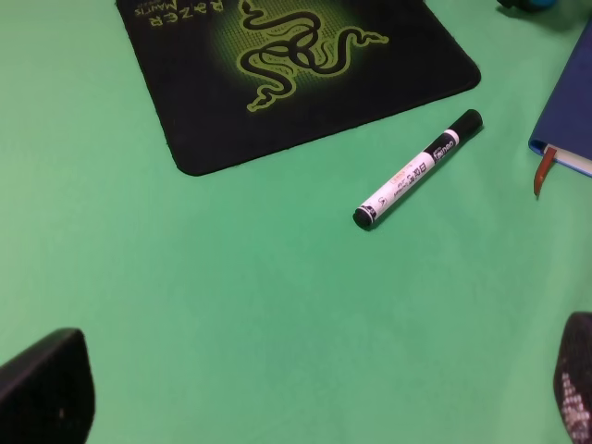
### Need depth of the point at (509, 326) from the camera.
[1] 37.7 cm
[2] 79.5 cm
1

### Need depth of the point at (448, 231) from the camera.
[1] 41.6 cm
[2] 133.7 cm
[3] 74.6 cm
1

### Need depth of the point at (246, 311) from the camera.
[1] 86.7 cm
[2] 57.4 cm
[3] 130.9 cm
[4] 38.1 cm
4

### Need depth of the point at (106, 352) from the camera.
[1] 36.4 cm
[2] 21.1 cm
1

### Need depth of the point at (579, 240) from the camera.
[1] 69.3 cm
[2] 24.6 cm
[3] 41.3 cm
3

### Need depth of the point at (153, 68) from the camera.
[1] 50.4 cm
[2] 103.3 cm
1

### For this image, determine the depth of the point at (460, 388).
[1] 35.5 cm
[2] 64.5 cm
1

